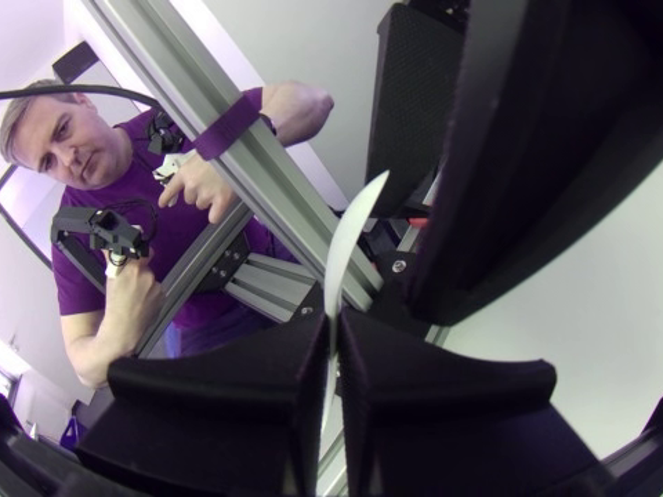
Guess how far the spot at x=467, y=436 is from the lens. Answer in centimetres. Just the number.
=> 3.5
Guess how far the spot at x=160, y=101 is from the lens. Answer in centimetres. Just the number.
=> 13.5
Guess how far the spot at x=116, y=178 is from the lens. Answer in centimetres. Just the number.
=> 50.1
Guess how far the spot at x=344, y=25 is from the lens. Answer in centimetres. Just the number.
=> 93.3
